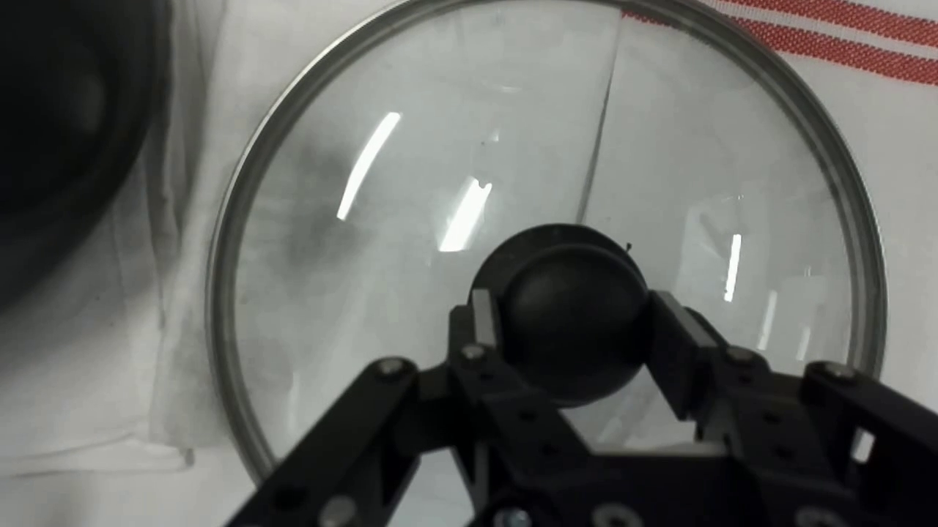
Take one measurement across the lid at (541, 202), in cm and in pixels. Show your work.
Physical span ≈ 24.0 cm
Opposite edges: (212, 259), (847, 151)
Apparent span = sqrt((847 - 212)^2 + (259 - 151)^2) = 644 px
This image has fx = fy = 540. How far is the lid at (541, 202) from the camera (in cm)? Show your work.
Depth = focal length * physical span / apparent span = 540 * 24.0 / 644 = 20.1 cm
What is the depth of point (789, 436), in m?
0.093
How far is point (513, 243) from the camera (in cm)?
17.2
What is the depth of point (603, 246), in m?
0.166
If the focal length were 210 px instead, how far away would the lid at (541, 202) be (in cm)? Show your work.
Depth = focal length * physical span / apparent span = 210 * 24.0 / 644 = 7.8 cm
